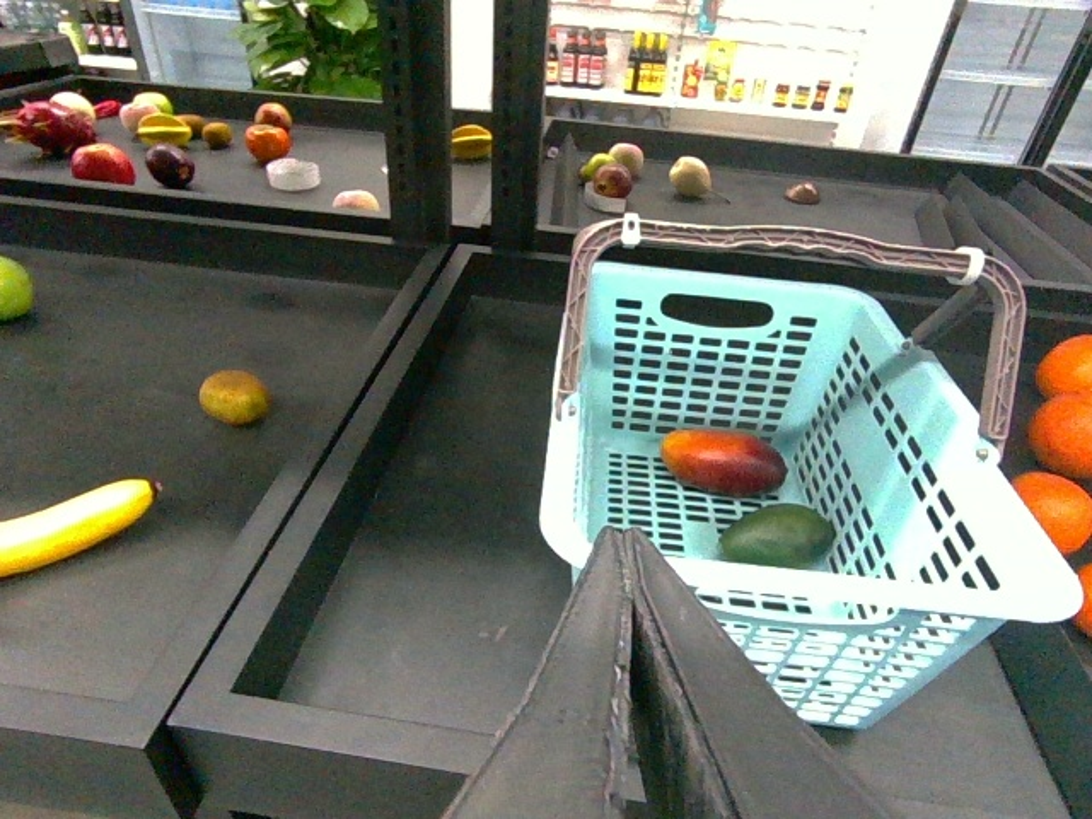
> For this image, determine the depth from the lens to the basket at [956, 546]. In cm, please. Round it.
About 43 centimeters.
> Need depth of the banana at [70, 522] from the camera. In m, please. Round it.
About 0.55 meters.
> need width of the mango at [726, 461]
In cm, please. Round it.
About 6 centimeters.
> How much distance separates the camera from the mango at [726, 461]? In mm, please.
About 639 millimeters.
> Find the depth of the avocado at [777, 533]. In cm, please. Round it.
About 56 centimeters.
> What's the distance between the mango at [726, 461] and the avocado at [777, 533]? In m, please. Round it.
About 0.10 meters.
